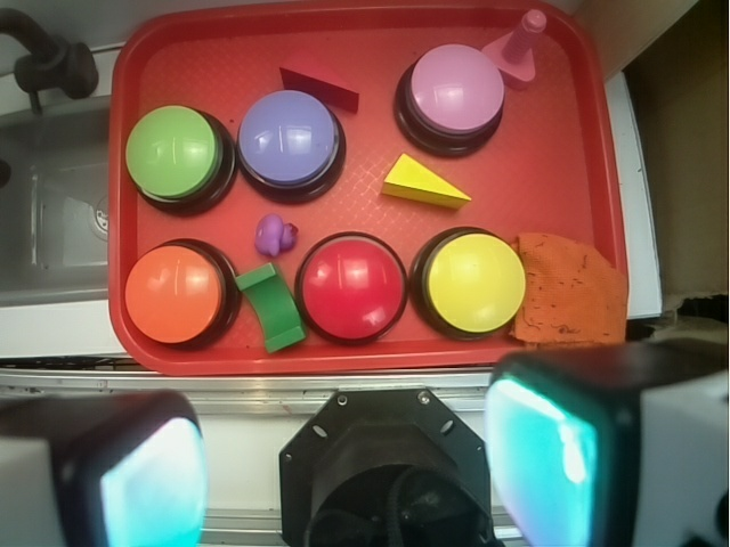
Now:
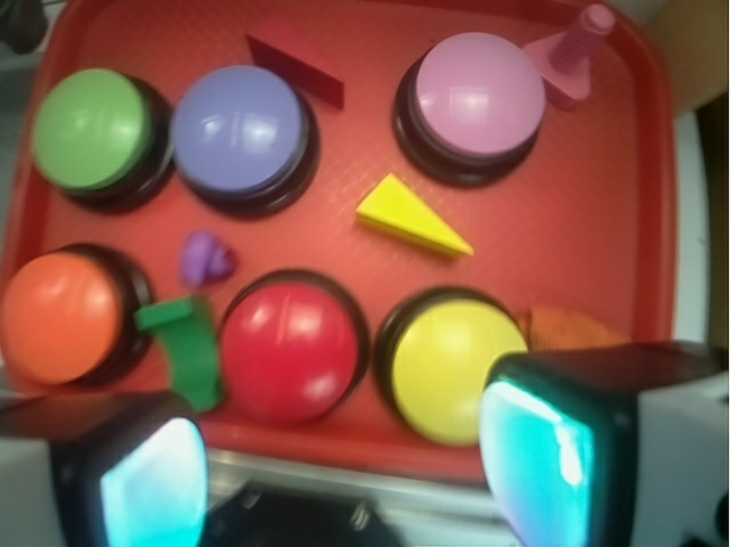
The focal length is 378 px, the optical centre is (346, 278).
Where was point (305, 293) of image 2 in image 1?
[357, 246]
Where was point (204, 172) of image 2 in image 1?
[268, 172]
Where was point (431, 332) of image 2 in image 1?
[451, 259]
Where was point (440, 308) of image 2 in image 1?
[453, 244]
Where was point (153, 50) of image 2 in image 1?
[202, 87]
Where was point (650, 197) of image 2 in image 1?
[593, 144]
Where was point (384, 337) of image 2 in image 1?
[417, 272]
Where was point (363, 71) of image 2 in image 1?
[366, 82]
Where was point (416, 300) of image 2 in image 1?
[435, 242]
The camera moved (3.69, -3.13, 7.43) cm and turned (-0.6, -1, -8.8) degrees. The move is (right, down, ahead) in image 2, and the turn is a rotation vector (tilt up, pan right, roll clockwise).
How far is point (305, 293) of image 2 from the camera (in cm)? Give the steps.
Same point in image 1: (357, 246)
Lens distortion: small
Corrected for the turn = (357, 246) rotated by (0.6, 1, 8.8) degrees = (369, 245)
Shift in x = 369 - 305 = 64 px
Pixels from centre = 369 - 346 = 23 px
Depth = (focal length * move right - pixels from centre * move ahead) / shift = (378 * 3.69 - 23 * 7.43) / 64 = (1394.82 - 170.89) / 64 = 1223.93 / 64 = 19.1 cm
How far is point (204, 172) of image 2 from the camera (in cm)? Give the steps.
Same point in image 1: (268, 172)
Lens distortion: small
Corrected for the turn = (268, 172) rotated by (0.6, 1, 8.8) degrees = (292, 158)
Shift in x = 292 - 204 = 88 px
Pixels from centre = 292 - 346 = -54 px
Depth = (focal length * move right - pixels from centre * move ahead) / shift = (378 * 3.69 - (-54) * 7.43) / 88 = (1394.82 - (-401.22)) / 88 = 1796.04 / 88 = 20.4 cm
